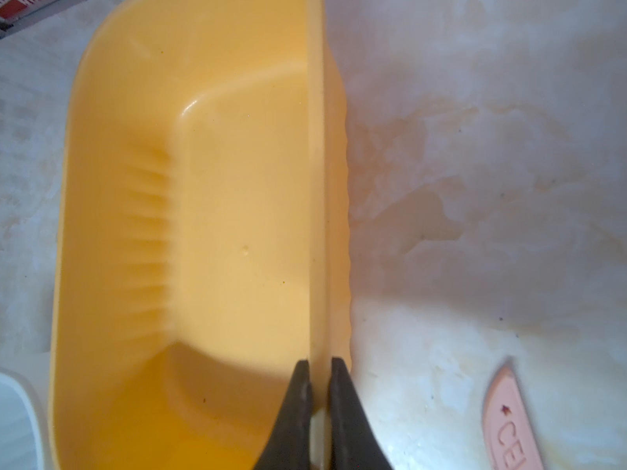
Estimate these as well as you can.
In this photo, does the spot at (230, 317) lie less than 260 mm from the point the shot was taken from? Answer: Yes.
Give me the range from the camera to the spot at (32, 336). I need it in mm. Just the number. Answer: 289
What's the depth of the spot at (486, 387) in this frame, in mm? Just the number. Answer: 122
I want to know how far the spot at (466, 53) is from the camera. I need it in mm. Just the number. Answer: 132
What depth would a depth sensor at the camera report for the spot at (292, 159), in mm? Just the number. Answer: 161
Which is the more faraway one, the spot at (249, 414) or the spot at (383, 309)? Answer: spot at (249, 414)
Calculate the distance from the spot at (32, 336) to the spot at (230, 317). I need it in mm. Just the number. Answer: 280
